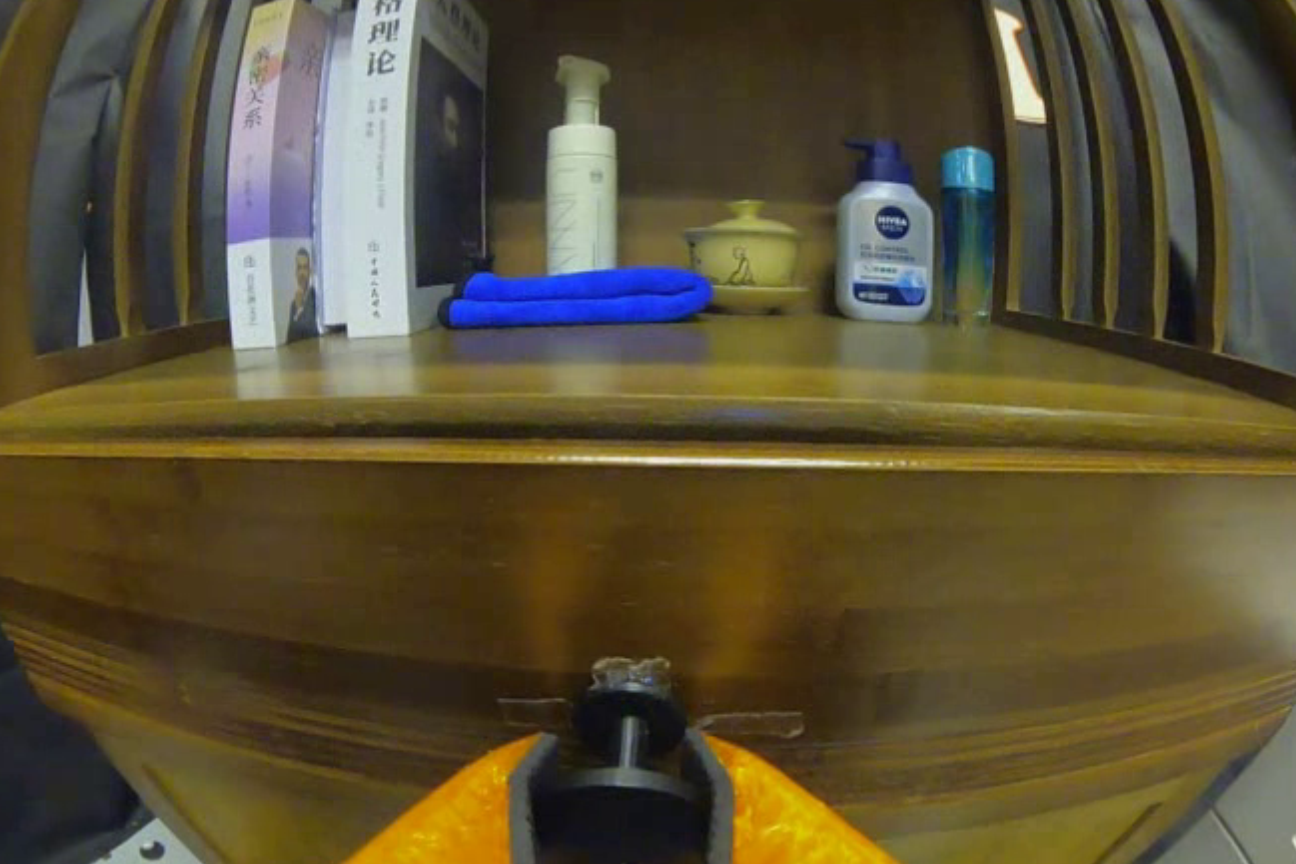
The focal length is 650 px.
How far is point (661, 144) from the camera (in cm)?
41.9
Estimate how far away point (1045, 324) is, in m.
0.368
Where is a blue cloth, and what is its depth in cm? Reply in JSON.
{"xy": [598, 298], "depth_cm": 32.0}
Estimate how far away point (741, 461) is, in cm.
13.9
